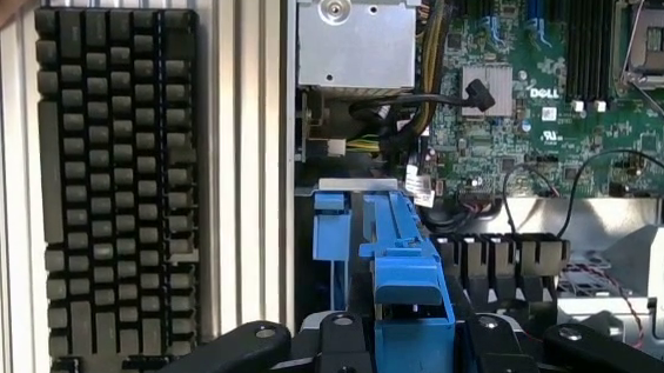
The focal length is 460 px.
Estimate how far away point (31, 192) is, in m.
0.396
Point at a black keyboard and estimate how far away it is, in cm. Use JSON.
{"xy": [116, 67], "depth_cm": 36.7}
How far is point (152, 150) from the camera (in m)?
0.374
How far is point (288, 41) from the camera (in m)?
0.239
